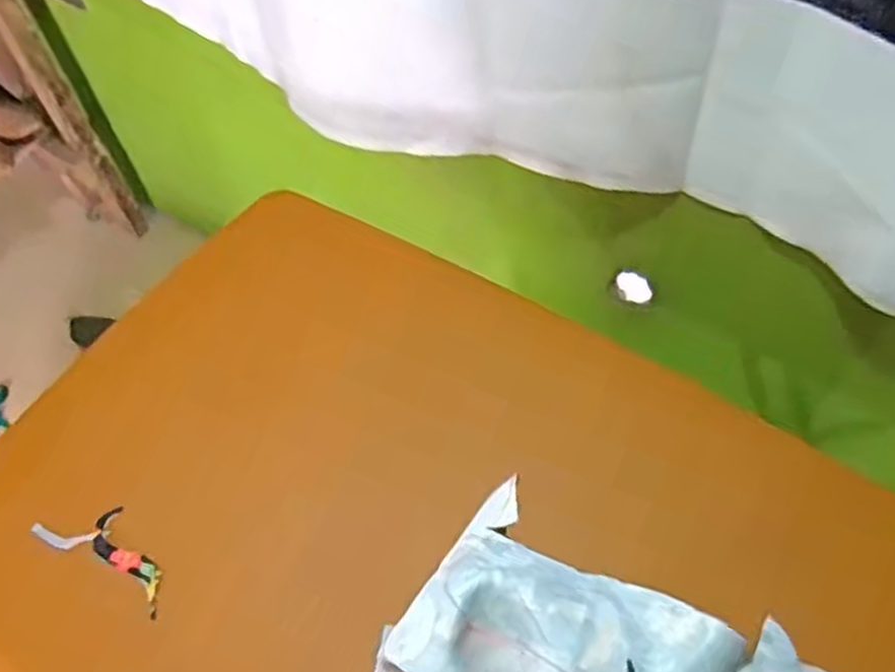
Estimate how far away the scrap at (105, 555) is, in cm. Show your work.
Edge pixels: (32, 525), (157, 611)
Real size ~ 11.4 cm
Size in pixels = sqrt((157 - 32)**2 + (611 - 525)**2) = 152 px
Focal length ~ 810 px
Depth = focal length * real size / size in pixels = 810 * 11.4 / 152 = 60.8 cm
